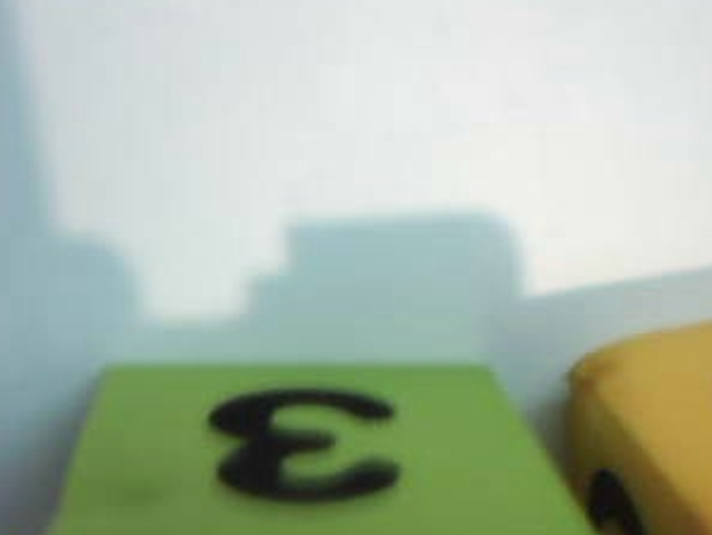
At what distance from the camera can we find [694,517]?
0.099 metres

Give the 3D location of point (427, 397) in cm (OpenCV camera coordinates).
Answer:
(0.8, 1.5, 12.8)

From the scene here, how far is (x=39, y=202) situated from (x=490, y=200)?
0.174 feet

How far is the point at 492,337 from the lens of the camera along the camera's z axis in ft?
0.461

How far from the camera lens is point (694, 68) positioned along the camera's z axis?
0.438 feet

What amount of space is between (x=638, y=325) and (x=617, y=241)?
0.012 metres

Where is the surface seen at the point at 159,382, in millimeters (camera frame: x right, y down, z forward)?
(-23, 13, 130)

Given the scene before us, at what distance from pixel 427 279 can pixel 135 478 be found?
0.048 meters

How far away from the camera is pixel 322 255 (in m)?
0.136

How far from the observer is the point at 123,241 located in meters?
0.133

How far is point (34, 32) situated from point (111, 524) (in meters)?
0.059

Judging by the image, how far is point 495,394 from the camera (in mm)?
129

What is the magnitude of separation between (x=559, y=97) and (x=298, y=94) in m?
0.032

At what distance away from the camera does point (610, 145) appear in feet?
0.444

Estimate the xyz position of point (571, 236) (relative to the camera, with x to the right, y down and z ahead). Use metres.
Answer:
(0.028, -0.004, 0.138)

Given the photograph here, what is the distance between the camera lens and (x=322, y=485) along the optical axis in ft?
0.334

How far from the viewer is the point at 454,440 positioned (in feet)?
0.377

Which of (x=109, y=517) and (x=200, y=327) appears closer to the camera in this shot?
(x=109, y=517)

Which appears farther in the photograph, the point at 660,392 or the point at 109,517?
the point at 660,392

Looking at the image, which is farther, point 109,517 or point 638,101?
point 638,101
